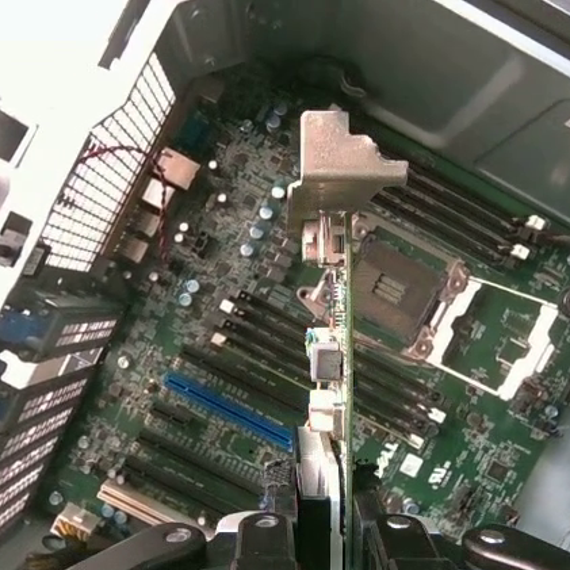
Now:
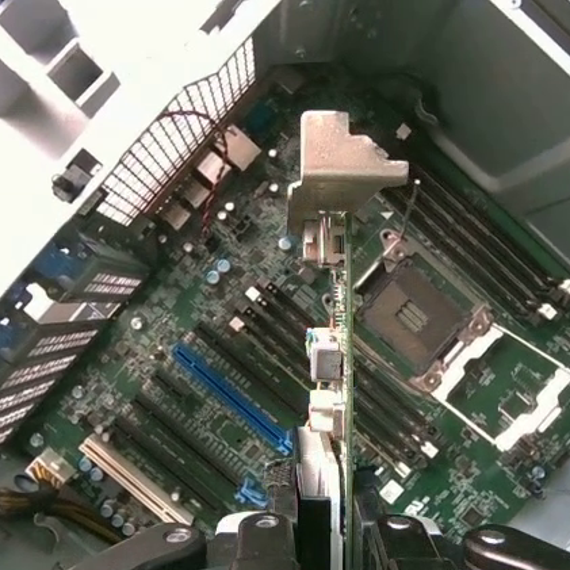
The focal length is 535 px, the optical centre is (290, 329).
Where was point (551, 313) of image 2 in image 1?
[524, 252]
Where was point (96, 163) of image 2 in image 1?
[28, 221]
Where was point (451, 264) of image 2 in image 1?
[415, 229]
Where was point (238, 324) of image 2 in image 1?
[220, 339]
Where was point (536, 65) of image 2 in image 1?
[438, 16]
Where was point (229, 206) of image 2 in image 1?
[183, 227]
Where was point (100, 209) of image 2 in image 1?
[52, 263]
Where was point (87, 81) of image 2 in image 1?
[16, 140]
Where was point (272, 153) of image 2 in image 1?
[213, 165]
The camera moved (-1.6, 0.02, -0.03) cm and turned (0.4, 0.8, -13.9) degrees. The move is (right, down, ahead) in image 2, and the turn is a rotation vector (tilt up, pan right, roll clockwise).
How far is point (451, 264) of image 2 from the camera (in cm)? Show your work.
Match in image 1: (415, 229)
Lens distortion: small
With the camera's turn undone = (415, 229) rotated by (-0.4, -0.8, 13.9) degrees = (427, 265)
Shift in x = 427 − 451 = -24 px
Pixels from centre = 427 − 290 = 137 px
Depth = (focal length × move right − pixels from centre × move ahead) / shift = (535 × (-1.6) − 137 × (-0.03)) / (-24) = (-856 − (-4.11)) / (-24) = -851.89 / (-24) = 35.5 cm
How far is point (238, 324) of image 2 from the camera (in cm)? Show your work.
Match in image 1: (220, 339)
Lens distortion: small
With the camera's turn undone = (220, 339) rotated by (-0.4, -0.8, 13.9) degrees = (212, 325)
Shift in x = 212 − 238 = -26 px
Pixels from centre = 212 − 290 = -78 px
Depth = (focal length × move right − pixels from centre × move ahead) / shift = (535 × (-1.6) − (-78) × (-0.03)) / (-26) = (-856 − 2.34) / (-26) = -858.34 / (-26) = 33.0 cm
